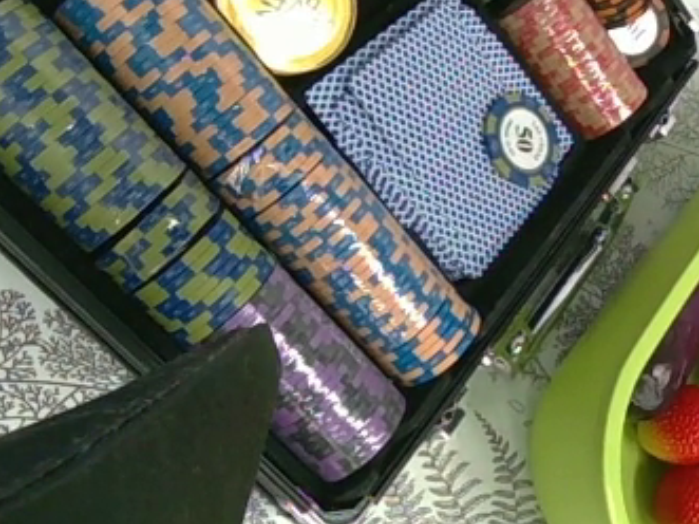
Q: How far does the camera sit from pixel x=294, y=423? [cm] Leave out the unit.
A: 30.4
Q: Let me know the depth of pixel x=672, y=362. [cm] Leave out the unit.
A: 38.1
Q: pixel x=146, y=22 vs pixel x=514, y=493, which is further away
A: pixel x=514, y=493
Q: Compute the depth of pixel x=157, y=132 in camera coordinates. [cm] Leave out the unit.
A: 30.5
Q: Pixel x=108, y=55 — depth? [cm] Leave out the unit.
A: 29.3
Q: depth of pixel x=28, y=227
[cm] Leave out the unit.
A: 28.8
